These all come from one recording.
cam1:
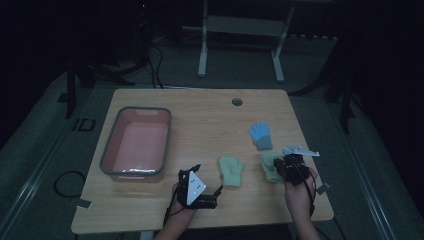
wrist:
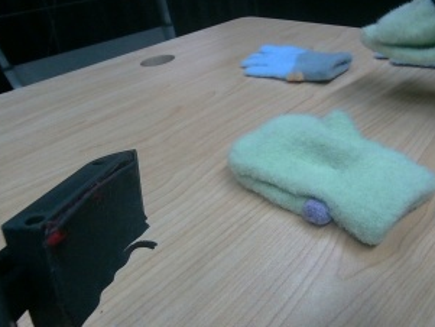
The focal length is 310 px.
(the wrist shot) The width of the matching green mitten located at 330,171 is 4.1 inches.
